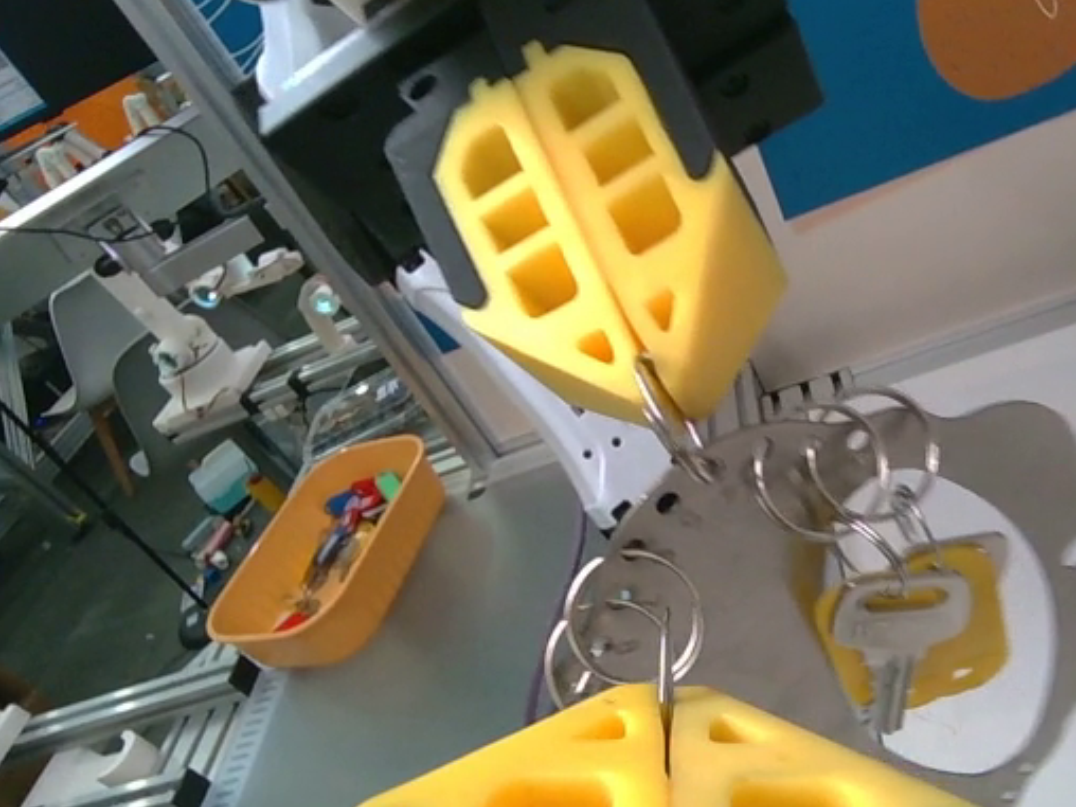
Q: How much is the width of the orange bin located at <263, 589>? Tell me briefly.
A: About 25.1 cm.
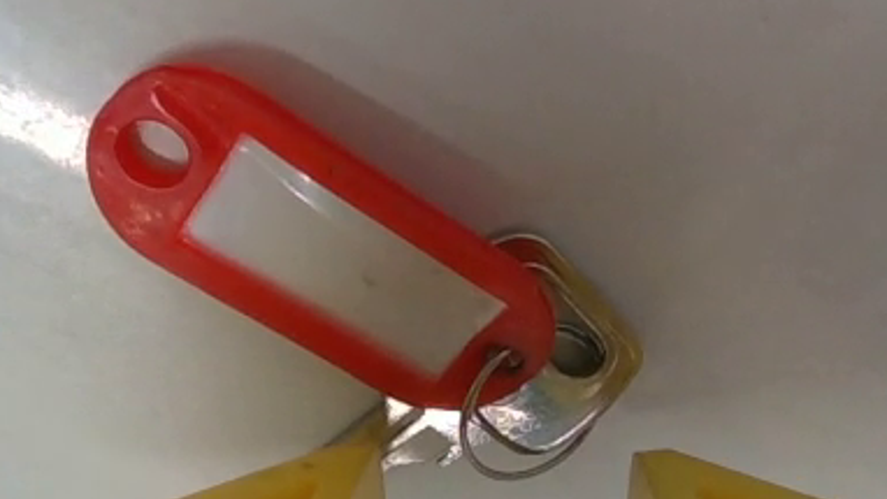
Q: How much is the width of the red-tagged key located at <212, 177>? Tell me briefly.
A: About 2.0 cm.
